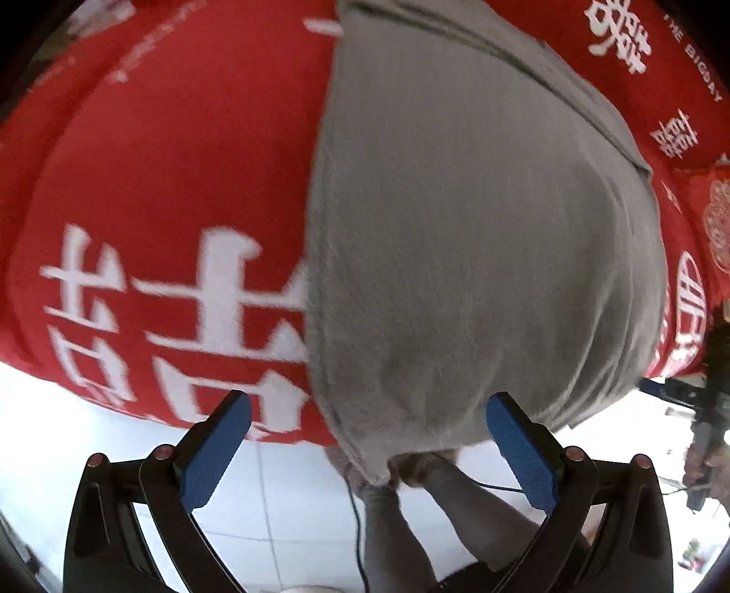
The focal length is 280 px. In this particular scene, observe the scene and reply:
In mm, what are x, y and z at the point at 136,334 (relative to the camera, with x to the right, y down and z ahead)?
(-122, 12, 111)

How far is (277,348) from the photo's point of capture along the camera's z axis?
0.125 metres

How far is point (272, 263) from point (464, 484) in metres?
0.596

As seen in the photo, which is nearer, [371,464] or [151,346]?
[151,346]

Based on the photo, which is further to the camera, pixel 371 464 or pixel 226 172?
pixel 371 464

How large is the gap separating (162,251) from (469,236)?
147mm

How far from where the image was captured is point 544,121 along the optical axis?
146mm

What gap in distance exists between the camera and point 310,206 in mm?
111

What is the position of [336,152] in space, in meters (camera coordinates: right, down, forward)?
(-0.013, -0.070, 0.109)

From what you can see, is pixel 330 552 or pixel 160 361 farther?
pixel 330 552

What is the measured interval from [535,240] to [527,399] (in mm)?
94

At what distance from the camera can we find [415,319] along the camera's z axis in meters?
0.125

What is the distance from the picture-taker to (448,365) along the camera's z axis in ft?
0.432

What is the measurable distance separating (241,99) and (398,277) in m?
0.133

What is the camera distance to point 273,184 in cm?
11.5

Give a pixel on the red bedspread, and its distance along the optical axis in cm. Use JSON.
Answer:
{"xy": [174, 183], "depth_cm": 10.6}

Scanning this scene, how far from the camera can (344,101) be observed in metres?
0.111

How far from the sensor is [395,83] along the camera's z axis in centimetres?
11.8
